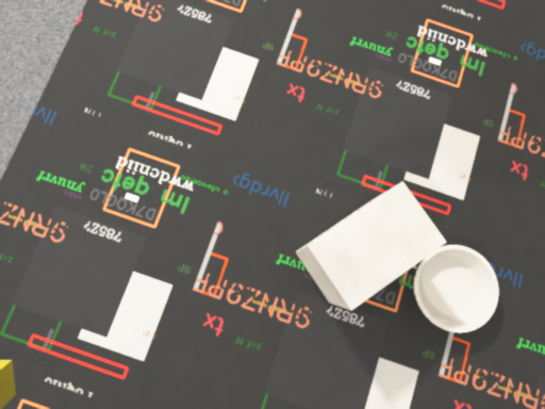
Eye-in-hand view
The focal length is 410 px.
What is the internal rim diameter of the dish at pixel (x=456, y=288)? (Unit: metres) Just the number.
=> 0.06
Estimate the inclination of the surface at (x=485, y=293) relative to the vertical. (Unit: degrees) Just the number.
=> 20
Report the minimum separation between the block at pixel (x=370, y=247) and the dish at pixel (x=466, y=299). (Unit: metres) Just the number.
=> 0.01
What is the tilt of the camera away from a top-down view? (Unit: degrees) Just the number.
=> 10
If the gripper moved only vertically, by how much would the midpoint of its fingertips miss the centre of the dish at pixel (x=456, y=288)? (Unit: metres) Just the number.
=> 0.16
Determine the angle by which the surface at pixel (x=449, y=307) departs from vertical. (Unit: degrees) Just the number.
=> 90
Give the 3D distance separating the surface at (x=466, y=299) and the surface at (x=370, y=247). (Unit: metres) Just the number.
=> 0.13
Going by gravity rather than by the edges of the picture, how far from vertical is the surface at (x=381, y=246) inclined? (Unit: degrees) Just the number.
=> 90
